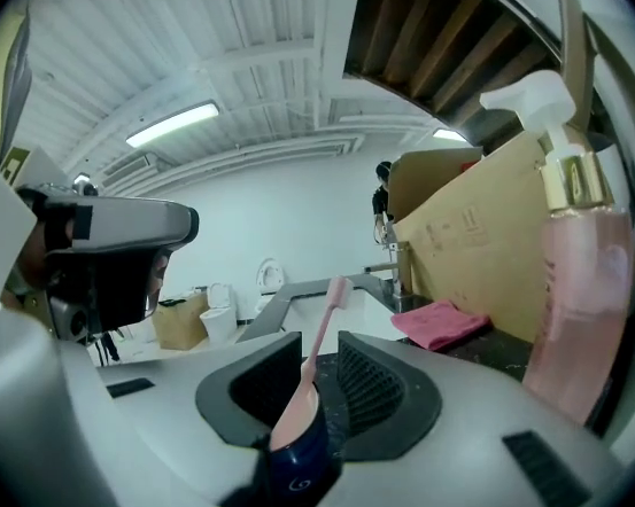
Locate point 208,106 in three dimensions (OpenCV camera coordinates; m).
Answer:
(-1.032, -1.377, 1.164)

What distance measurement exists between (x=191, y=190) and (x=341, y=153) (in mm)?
2593

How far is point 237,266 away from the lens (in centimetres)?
250.2

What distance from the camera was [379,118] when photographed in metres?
1.828

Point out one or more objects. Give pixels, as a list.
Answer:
- toothbrush (337, 293)

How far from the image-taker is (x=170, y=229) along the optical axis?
8.3 cm

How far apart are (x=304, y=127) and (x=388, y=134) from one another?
1510 millimetres

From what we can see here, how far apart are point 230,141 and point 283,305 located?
2.761m

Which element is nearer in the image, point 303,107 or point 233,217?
point 303,107

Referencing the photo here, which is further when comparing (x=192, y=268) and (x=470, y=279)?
(x=192, y=268)

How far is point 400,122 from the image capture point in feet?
6.426

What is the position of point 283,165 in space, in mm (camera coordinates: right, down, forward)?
(-547, -1387, 2536)

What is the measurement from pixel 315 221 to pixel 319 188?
0.530 m

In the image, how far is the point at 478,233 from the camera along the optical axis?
214 millimetres

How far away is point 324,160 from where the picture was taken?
256.3 cm

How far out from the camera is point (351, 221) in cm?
258.5

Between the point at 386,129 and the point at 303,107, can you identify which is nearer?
the point at 303,107

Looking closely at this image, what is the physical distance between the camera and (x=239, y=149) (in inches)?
81.06
